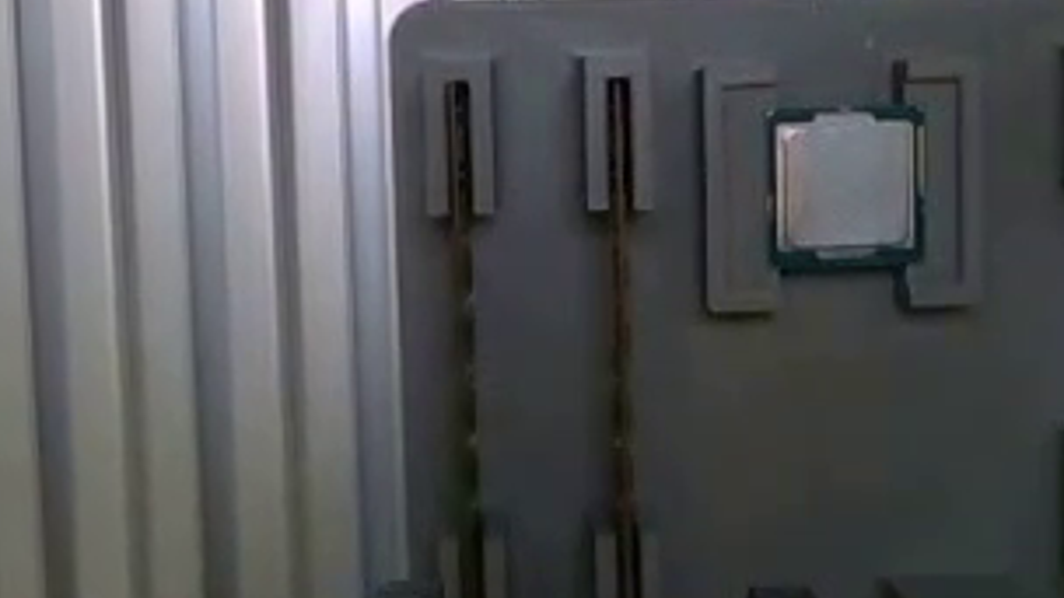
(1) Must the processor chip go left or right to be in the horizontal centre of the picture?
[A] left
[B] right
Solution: [A] left
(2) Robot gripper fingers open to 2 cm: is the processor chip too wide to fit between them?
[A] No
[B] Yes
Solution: [B] Yes
